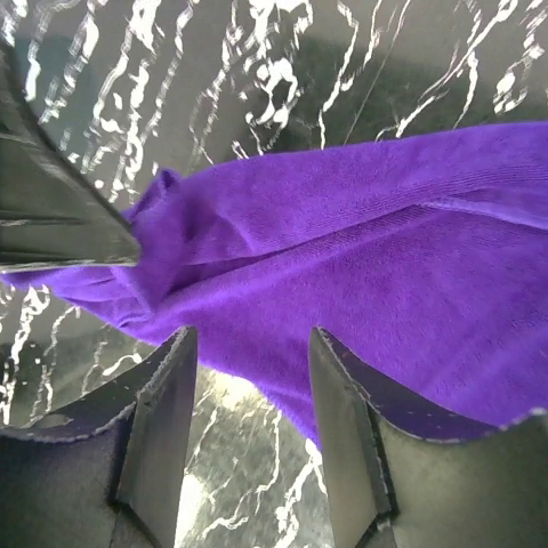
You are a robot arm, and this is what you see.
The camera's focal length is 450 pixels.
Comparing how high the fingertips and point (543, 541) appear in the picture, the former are higher.
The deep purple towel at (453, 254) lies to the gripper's right.
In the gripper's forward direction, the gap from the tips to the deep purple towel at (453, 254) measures 89 mm.
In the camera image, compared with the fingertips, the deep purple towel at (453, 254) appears higher.
